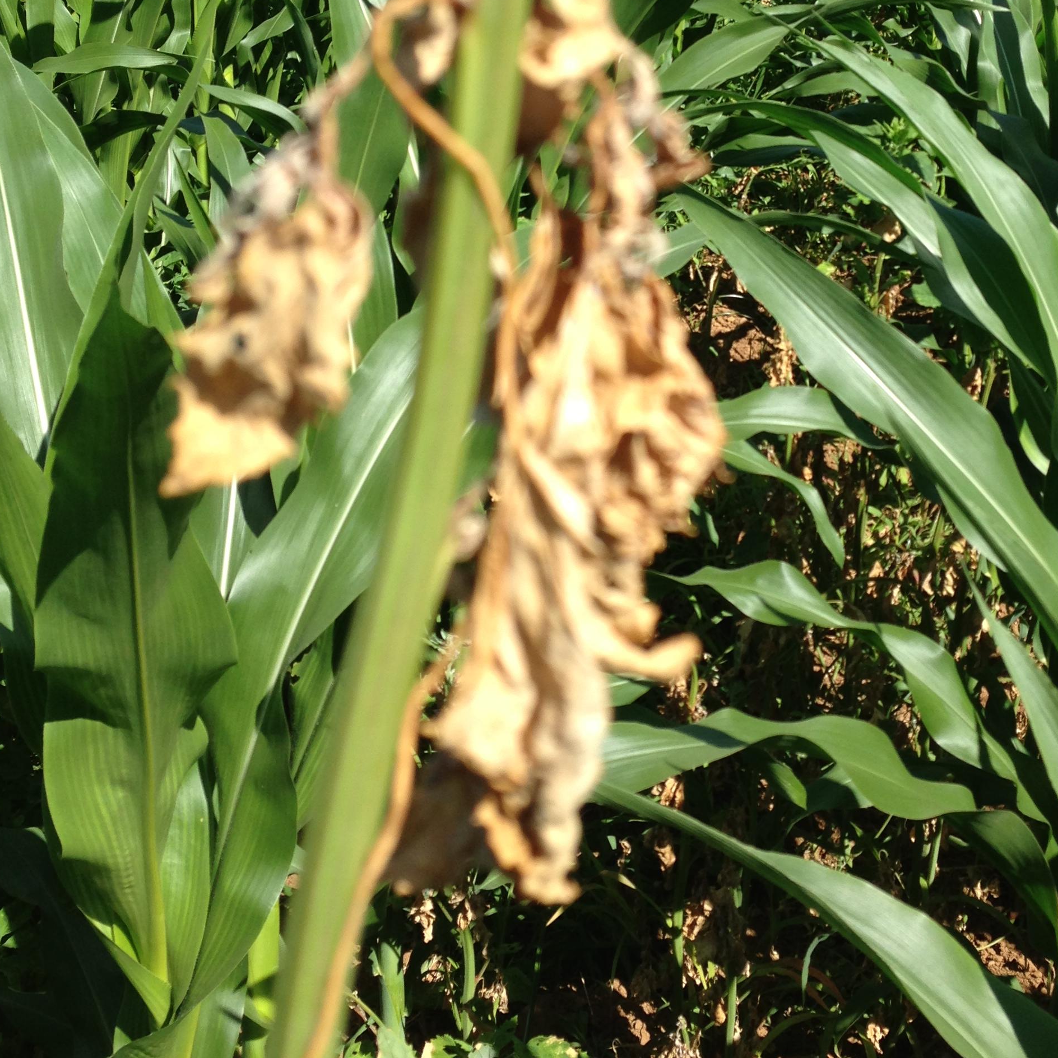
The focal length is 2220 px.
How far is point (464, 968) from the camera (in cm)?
118.6
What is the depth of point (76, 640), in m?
0.885
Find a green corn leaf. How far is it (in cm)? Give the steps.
Position in the image: (124, 647)
Opposite edges: (112, 296), (157, 993)
Span in the image = √((157 − 112)² + (993 − 296)²) = 698 px
True span ≈ 28.0 cm
Depth = focal length × true span ÷ span in the image = 2220 × 28.0 ÷ 698 = 89.1 cm
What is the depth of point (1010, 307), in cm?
128.4
